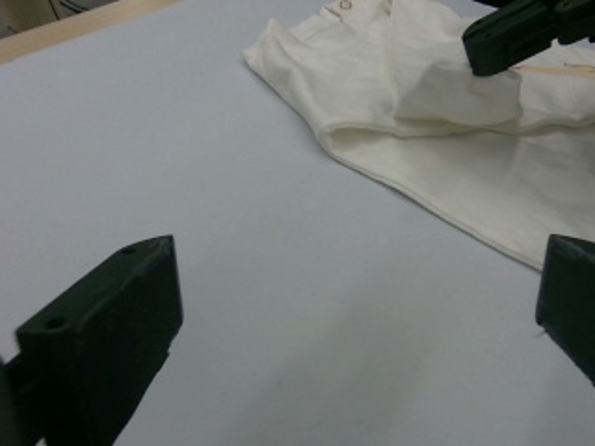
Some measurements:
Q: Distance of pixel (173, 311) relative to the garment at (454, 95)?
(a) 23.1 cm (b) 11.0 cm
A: (a) 23.1 cm
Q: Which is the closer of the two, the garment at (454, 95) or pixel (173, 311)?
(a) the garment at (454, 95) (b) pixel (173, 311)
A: (b) pixel (173, 311)
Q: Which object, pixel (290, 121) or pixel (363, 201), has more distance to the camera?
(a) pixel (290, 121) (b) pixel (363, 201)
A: (a) pixel (290, 121)
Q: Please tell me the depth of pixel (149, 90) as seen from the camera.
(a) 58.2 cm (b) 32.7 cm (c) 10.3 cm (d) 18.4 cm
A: (b) 32.7 cm
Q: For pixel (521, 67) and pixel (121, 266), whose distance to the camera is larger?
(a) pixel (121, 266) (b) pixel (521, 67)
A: (b) pixel (521, 67)
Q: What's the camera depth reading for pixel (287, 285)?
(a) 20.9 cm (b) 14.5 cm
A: (a) 20.9 cm
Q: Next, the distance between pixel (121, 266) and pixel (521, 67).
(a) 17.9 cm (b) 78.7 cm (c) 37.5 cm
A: (c) 37.5 cm
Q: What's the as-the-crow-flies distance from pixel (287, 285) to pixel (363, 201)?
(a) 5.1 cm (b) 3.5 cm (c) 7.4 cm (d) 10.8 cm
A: (c) 7.4 cm
